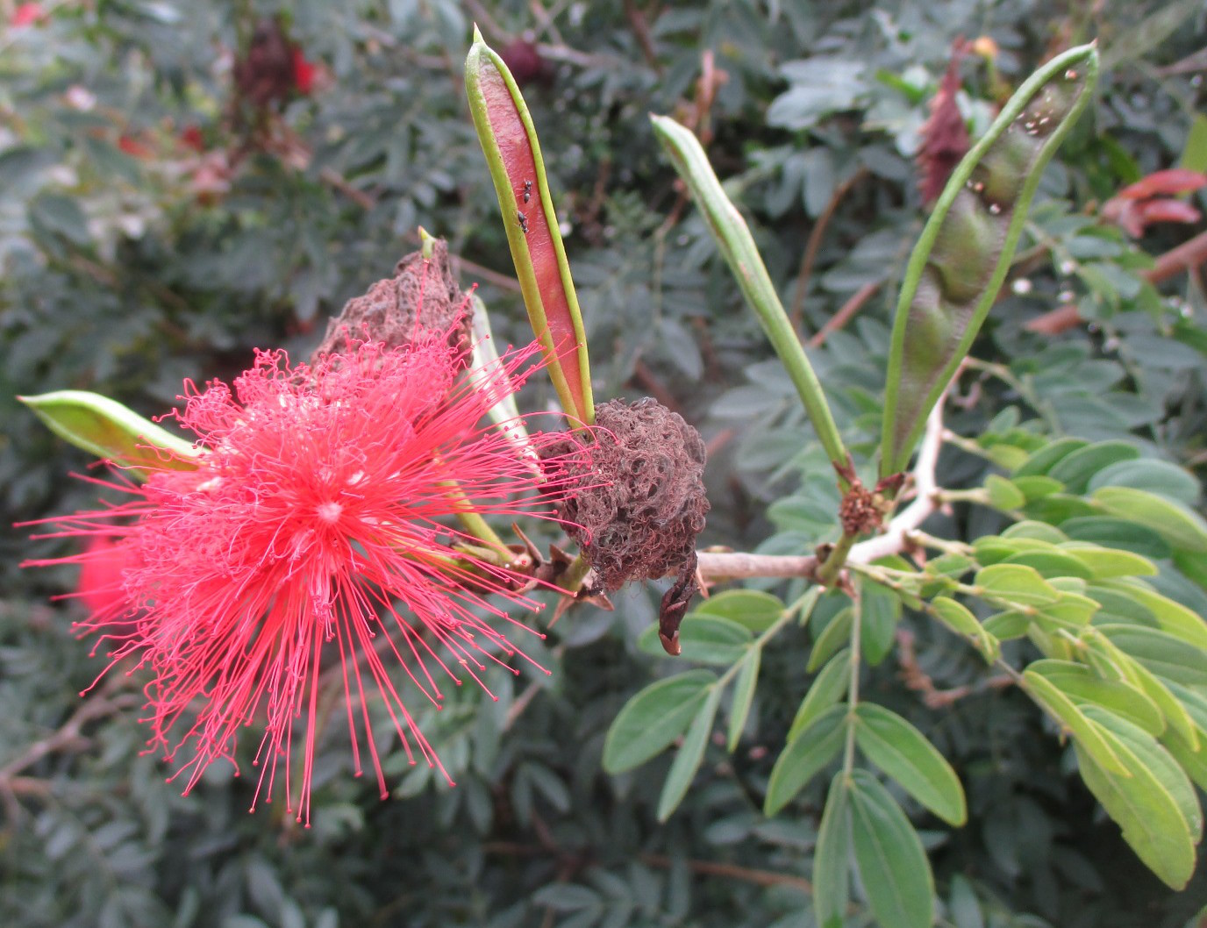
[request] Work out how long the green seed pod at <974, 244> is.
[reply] approximately 7.9 cm
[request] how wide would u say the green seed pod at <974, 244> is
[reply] approximately 1.5 cm
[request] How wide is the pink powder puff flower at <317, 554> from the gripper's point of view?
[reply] approximately 8.9 cm
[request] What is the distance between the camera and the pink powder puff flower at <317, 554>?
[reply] approximately 16.8 cm
